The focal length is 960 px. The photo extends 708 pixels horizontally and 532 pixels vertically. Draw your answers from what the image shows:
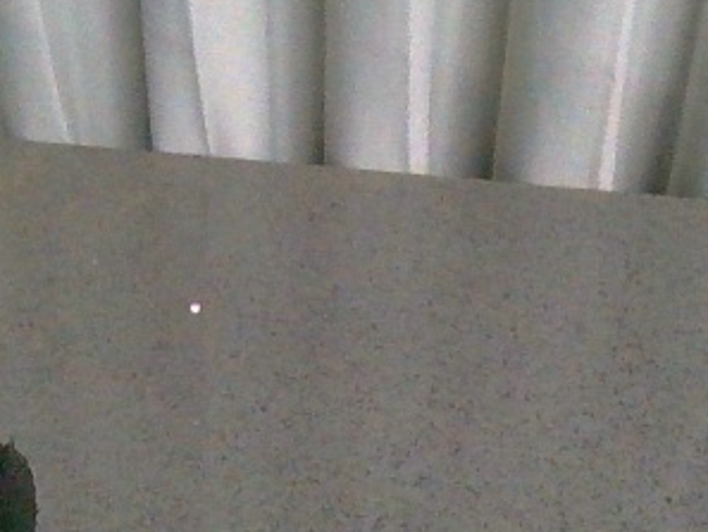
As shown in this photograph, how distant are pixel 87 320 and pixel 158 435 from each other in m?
0.118

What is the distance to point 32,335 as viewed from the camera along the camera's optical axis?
1.753 feet

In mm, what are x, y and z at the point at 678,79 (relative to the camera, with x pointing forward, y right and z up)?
(693, 233, 134)

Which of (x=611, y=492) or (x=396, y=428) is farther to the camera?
(x=396, y=428)

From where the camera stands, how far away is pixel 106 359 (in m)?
0.515

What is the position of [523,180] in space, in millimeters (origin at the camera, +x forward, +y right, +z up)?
(730, 128, 65)

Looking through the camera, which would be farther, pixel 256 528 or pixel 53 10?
pixel 53 10

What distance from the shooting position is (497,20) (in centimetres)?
68.3

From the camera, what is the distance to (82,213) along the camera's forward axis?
0.673m

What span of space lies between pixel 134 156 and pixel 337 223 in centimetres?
20.2

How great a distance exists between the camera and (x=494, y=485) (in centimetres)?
43.8

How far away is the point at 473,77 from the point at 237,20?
0.582 ft

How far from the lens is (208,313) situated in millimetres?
560

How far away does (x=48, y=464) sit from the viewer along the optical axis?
1.445 feet

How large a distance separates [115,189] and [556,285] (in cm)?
33.3

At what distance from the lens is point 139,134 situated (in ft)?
2.457

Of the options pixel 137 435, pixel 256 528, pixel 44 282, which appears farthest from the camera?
pixel 44 282

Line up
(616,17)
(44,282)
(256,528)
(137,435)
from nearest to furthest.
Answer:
(256,528) → (137,435) → (44,282) → (616,17)

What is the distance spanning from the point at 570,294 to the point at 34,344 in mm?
320

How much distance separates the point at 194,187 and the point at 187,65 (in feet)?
0.296

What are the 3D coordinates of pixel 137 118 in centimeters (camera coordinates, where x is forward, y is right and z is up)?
(74.1, -17.0, 11.5)

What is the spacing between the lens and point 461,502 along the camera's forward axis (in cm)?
42.8

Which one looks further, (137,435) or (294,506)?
(137,435)
